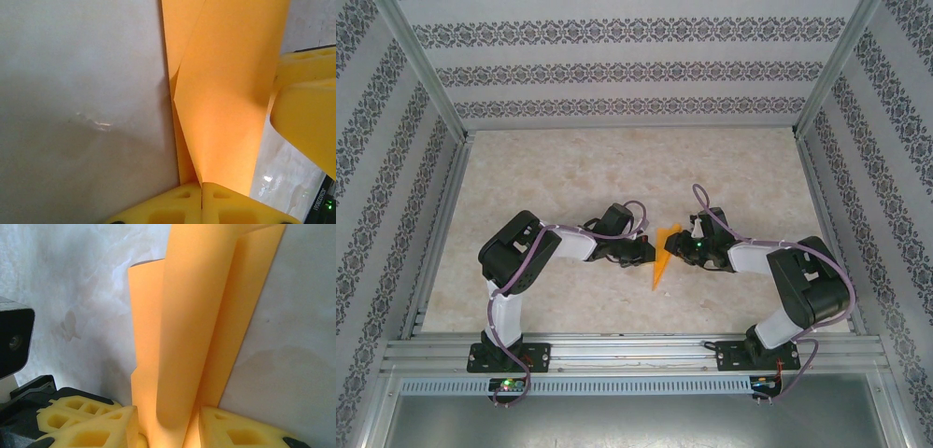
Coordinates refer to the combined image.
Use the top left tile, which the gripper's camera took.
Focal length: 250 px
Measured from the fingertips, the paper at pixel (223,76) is 0.045 metres away.
